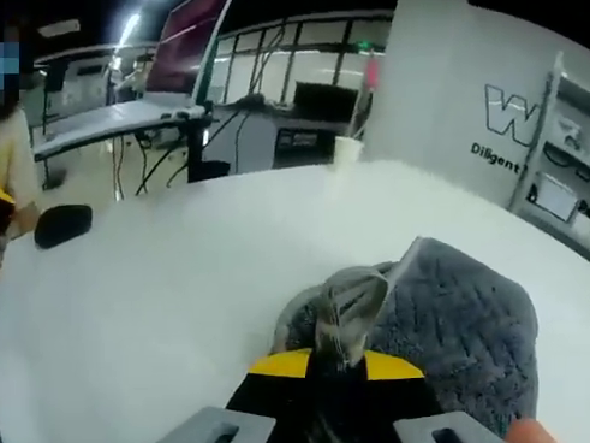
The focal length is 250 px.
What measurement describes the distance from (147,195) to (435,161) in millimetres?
2595

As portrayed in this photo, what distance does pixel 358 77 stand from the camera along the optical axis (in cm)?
301.5

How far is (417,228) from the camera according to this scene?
40.5cm

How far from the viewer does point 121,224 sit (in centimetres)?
28.1

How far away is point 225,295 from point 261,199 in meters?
0.220

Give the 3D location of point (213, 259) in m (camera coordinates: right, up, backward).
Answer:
(-0.086, -0.038, -0.255)

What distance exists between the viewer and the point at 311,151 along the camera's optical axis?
2331 mm

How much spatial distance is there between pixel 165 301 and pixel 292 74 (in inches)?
171.30

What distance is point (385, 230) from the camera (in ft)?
1.227

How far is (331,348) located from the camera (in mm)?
94

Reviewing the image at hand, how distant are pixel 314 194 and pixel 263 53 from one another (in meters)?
4.792

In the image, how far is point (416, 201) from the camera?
0.539 m

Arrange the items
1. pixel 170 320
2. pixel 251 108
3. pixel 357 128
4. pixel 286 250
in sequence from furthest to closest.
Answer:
pixel 357 128, pixel 251 108, pixel 286 250, pixel 170 320

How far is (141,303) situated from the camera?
183mm

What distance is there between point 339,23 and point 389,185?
12.134ft

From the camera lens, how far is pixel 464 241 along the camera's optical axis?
0.388m

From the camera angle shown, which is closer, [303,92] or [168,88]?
[168,88]

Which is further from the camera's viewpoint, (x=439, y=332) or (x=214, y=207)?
(x=214, y=207)

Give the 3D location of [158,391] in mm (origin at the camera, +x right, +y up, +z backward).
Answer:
(-94, -107, -120)

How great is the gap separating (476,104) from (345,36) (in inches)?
85.60

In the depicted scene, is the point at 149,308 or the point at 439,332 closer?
the point at 439,332

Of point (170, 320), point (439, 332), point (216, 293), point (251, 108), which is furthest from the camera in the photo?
point (251, 108)

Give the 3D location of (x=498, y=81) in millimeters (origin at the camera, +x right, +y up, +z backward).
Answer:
(1865, 1411, -1569)
